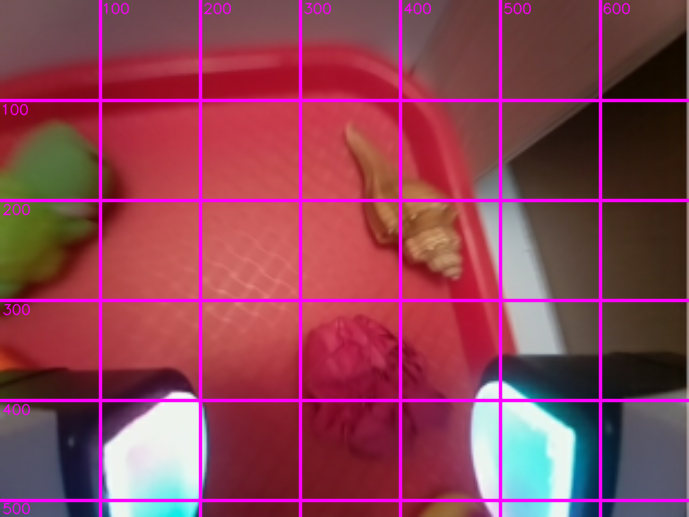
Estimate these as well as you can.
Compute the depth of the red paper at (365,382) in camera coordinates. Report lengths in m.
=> 0.12 m.
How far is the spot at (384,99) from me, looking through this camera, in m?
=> 0.17 m.
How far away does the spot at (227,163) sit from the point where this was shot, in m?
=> 0.16 m.
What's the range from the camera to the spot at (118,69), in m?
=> 0.14 m.
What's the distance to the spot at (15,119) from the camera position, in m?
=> 0.14 m.
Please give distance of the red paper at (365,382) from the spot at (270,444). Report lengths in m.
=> 0.05 m.
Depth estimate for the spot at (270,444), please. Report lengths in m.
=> 0.14 m.
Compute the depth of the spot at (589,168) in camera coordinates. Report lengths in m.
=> 0.15 m.
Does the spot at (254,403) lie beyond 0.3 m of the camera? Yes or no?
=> No.
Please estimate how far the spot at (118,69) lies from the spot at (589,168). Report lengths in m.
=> 0.21 m.
